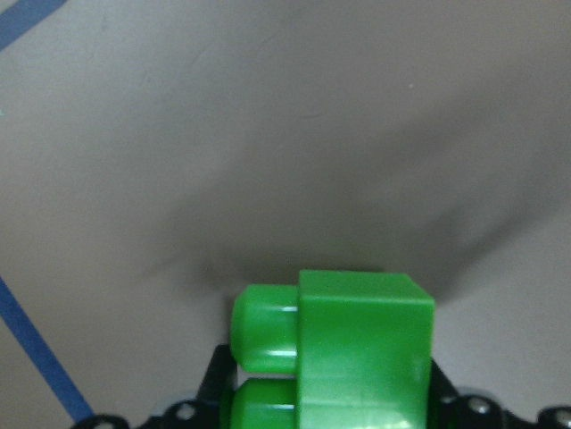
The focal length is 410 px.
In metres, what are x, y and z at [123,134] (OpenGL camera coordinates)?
(-0.059, 0.029, -0.151)

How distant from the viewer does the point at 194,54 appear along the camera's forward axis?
14.4 centimetres

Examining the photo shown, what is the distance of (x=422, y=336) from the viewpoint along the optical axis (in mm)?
113

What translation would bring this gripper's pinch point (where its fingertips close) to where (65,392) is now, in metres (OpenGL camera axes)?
(-0.102, -0.015, -0.008)

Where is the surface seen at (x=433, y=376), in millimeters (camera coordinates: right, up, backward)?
(44, -49, -126)

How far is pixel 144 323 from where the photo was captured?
0.162 meters

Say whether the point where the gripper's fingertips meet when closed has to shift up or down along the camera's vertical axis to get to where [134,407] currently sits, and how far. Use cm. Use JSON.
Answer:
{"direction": "down", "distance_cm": 2.1}

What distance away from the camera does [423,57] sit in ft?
0.457

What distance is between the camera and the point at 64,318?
16.4cm

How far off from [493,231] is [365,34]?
0.267 feet

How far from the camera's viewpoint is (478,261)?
14.9cm

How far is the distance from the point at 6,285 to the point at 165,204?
7.4cm

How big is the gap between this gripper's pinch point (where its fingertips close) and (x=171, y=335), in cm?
5.8

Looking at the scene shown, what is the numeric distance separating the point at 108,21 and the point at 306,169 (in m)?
0.086

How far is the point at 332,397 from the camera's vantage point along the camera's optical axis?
4.56 inches

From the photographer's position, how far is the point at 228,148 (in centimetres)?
14.9

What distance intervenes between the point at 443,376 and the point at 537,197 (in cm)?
7.0

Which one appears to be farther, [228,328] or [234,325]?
[228,328]

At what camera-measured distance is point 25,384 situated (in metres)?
0.169

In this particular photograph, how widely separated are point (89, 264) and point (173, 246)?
0.034 metres

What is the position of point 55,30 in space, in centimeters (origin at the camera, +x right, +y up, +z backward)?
(-8.2, 6.5, -14.6)

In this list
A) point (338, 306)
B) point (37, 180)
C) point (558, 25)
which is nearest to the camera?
point (338, 306)

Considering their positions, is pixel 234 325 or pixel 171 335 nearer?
pixel 234 325

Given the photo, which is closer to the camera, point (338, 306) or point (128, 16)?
point (338, 306)

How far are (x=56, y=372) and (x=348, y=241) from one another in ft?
0.422

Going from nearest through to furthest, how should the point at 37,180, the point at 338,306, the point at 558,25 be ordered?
1. the point at 338,306
2. the point at 558,25
3. the point at 37,180

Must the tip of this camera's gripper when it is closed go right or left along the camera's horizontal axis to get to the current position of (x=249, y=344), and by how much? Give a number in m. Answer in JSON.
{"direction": "left", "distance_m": 0.023}
